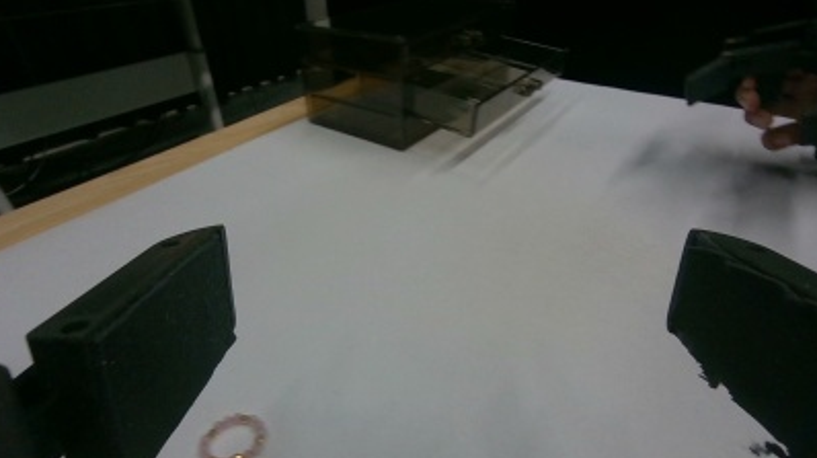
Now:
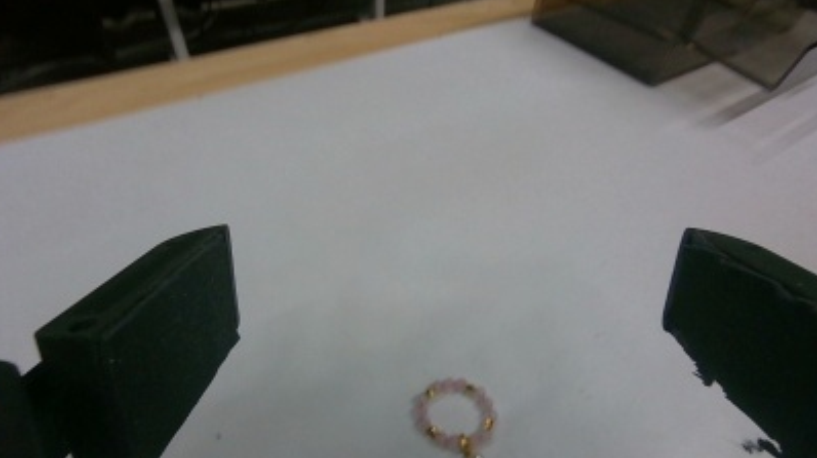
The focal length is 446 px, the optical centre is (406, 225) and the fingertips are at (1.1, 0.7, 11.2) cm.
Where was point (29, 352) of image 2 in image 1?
out of view
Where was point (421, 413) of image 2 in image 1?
[205, 449]
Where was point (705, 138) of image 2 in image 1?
[444, 179]
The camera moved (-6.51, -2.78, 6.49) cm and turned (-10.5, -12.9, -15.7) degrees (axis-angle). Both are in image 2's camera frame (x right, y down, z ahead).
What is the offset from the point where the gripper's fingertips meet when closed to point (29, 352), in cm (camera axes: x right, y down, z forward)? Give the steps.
In image 1: out of view, so can't triangulate
Depth ~ 16.5 cm
Right of the camera ~ -14.1 cm
Down from the camera ~ 4.8 cm
From the fingertips = (right, down, depth) - fingertips = (-14.1, 4.8, 16.5) - (1.1, 0.7, 11.2) = (-15.2, 4.1, 5.3) cm
Would closing now pinch that exact spot? no
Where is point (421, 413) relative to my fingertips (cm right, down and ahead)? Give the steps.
In image 1: (205, 449)
Lens distortion: small
Corrected for the turn = (205, 449) rotated by (10.5, 12.9, 15.7) degrees = (289, 302)
Shift in x = 289 - 421 = -132 px
Pixels from centre = 289 - 406 = -117 px
Depth = (focal length * move right - pixels from centre * move ahead) / shift = (446 * (-6.51) - (-117) * 6.49) / (-132) = (-2903.46 - (-759.33)) / (-132) = -2144.13 / (-132) = 16.2 cm
Right of the camera = (x - centre x) * depth / focal length = (421 - 406) * 16.2 / 446 = 0.5 cm
Down from the camera = (y - centre y) * depth / focal length = (413 - 225) * 16.2 / 446 = 6.8 cm
From the fingertips = (right, down, depth) - fingertips = (0.5, 6.8, 16.2) - (1.1, 0.7, 11.2) = (-0.6, 6.1, 5.0) cm
Would closing now pinch that exact spot? no
